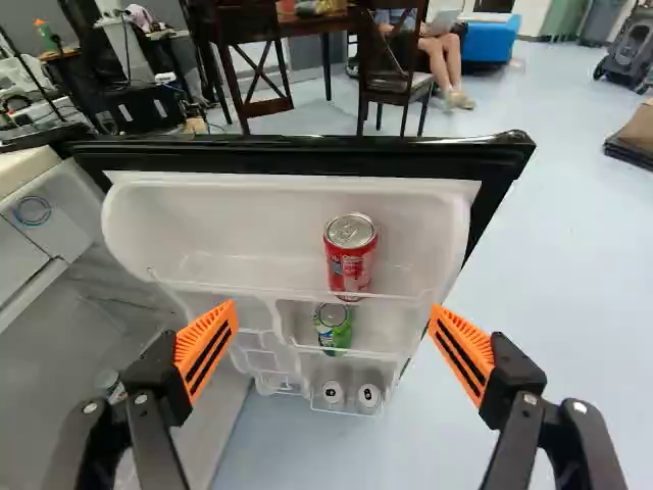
What's the distance to the green can at (333, 330) from the camera position in millimeters? Digits only.
377

Does the camera see the red can at (350, 254) from a shorter distance than pixel (313, 298)? True or false?
true

From where this photo was taken, how far away is pixel (222, 395) in millimeters? Digits only.
682

For pixel (328, 300) and pixel (136, 294), which is farther from the camera?
pixel (136, 294)

Distance from camera to pixel (251, 336): does it exceed 200 mm? True or false?
true

between pixel (322, 157) and pixel (490, 124) which is further from camera
pixel (490, 124)

How far off is the green can at (333, 330) from the red can at (350, 254) in millimeters? Digits only.
183

